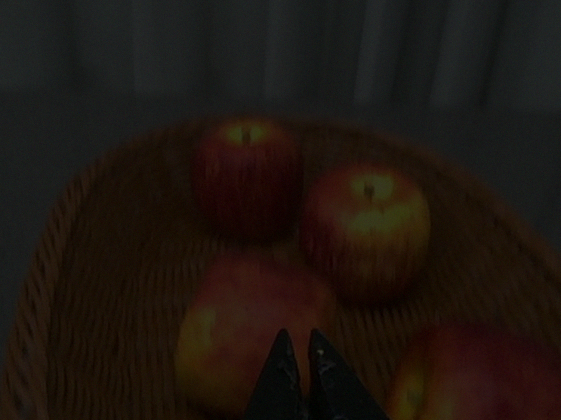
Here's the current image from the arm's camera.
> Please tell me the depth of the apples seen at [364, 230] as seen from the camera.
29.4 centimeters
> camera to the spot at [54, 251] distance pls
26.4 centimeters
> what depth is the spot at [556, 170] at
53.4 centimeters
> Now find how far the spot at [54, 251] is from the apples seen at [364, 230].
14.8 centimeters
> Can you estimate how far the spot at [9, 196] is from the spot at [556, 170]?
45.7 centimeters
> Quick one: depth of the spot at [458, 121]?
63.0 centimeters
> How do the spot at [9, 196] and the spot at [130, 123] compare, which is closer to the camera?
The spot at [9, 196]
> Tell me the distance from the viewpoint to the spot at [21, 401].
19.2 centimeters
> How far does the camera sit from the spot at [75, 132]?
54.8 centimeters
